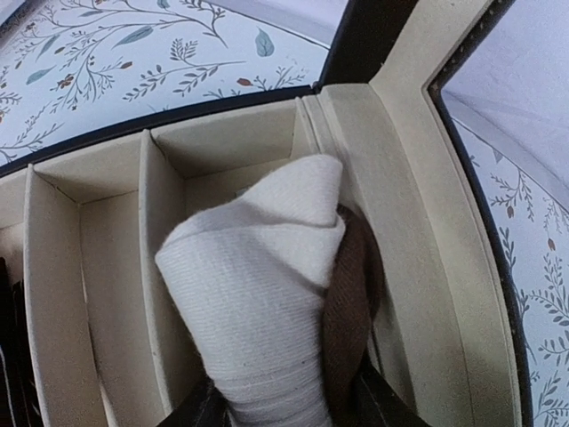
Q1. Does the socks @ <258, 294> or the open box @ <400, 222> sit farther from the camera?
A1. the open box

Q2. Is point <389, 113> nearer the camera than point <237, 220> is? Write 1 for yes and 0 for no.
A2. 0

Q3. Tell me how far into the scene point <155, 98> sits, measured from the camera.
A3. 16.4 cm

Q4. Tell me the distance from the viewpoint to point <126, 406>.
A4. 10.7 cm

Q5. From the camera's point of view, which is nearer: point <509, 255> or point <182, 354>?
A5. point <182, 354>

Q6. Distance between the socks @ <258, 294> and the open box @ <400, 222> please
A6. 5.0 cm

